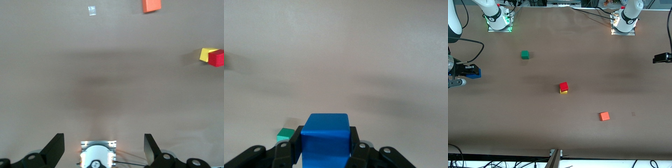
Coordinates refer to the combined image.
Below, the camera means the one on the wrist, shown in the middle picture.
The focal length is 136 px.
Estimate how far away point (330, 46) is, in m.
0.443
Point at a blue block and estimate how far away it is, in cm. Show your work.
Position in the image: (325, 140)
Edge pixels: (301, 140), (350, 140)
Apparent size = 350 - 301 = 49 px
Physical size ≈ 4.7 cm
Depth = focal length * physical size / apparent size = 136 * 4.7 / 49 = 13.0 cm
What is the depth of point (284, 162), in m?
0.089
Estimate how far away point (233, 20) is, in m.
0.441
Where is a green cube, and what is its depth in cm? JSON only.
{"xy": [284, 134], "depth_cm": 51.2}
